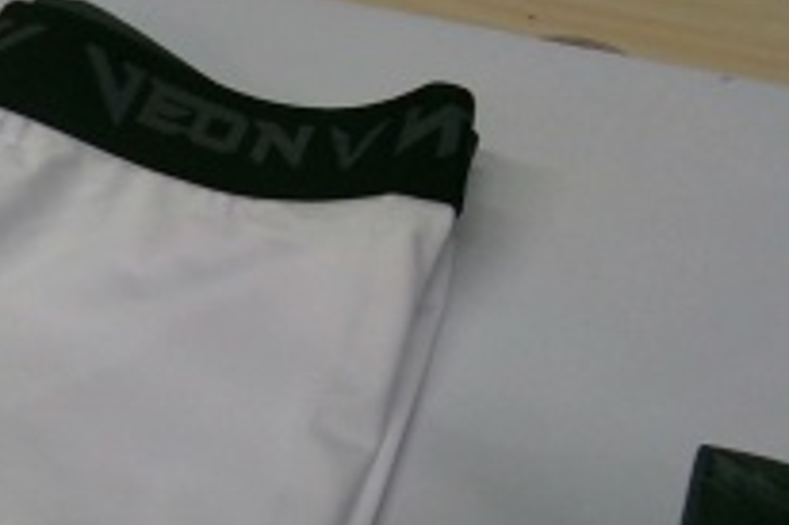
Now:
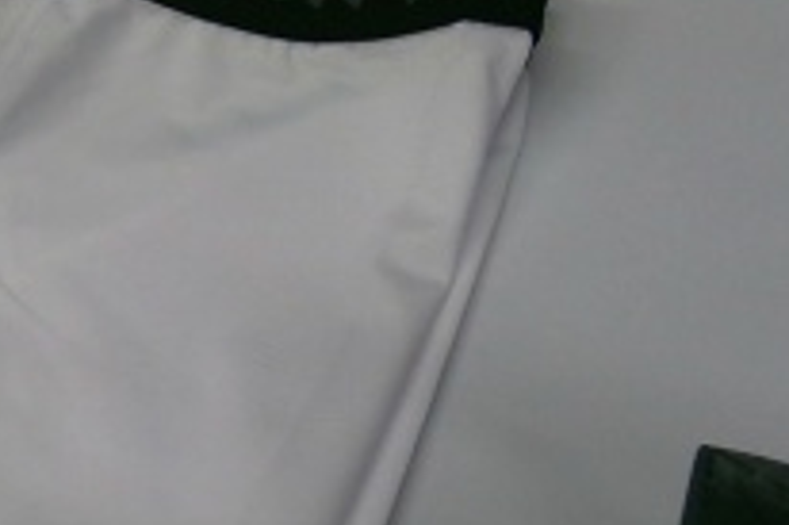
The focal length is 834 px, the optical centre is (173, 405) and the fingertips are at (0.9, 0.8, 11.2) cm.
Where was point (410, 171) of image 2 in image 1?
[342, 334]
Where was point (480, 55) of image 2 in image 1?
[407, 227]
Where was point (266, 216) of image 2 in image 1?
[207, 369]
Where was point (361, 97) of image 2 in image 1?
[299, 255]
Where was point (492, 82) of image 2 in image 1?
[417, 253]
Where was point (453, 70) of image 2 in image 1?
[383, 240]
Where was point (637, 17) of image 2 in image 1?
[554, 180]
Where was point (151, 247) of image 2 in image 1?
[99, 396]
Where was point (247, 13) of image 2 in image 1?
[192, 166]
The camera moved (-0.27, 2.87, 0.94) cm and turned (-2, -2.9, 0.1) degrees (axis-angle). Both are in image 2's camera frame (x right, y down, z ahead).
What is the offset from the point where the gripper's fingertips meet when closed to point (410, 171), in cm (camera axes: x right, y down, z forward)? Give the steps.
In image 1: (342, 334)
Lens distortion: small
Corrected for the turn = (342, 334) rotated by (2, 2.9, -0.1) degrees = (387, 303)
Parallax in y = 303 − 171 = 132 px
Pixels from centre = 303 − 405 = -102 px
Depth = (focal length × move down − pixels from centre × move ahead) ÷ parallax = (834 × 2.87 − (-102) × 0.94) ÷ 132 = (2393.58 − (-95.88)) ÷ 132 = 2489.46 ÷ 132 = 18.9 cm
Right of the camera = (x − centre x) × depth ÷ focal length = (410 − 173) × 18.9 ÷ 834 = 5.4 cm
Down from the camera = (y − centre y) × depth ÷ focal length = (171 − 405) × 18.9 ÷ 834 = -5.3 cm
From the fingertips = (right, down, depth) − fingertips = (5.4, -5.3, 18.9) − (0.9, 0.8, 11.2) = (4.5, -6.1, 7.7) cm
Would the fingertips close on that exact spot? no
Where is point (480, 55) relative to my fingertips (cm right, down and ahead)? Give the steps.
In image 1: (407, 227)
Lens distortion: small
Corrected for the turn = (407, 227) rotated by (2, 2.9, -0.1) degrees = (455, 193)
Parallax in y = 193 − 55 = 138 px
Pixels from centre = 193 − 405 = -212 px
Depth = (focal length × move down − pixels from centre × move ahead) ÷ parallax = (834 × 2.87 − (-212) × 0.94) ÷ 138 = (2393.58 − (-199.28)) ÷ 138 = 2592.86 ÷ 138 = 18.8 cm
Right of the camera = (x − centre x) × depth ÷ focal length = (480 − 173) × 18.8 ÷ 834 = 6.9 cm
Down from the camera = (y − centre y) × depth ÷ focal length = (55 − 405) × 18.8 ÷ 834 = -7.9 cm
From the fingertips = (right, down, depth) − fingertips = (6.9, -7.9, 18.8) − (0.9, 0.8, 11.2) = (6.0, -8.7, 7.6) cm
Would the fingertips close on that exact spot? no
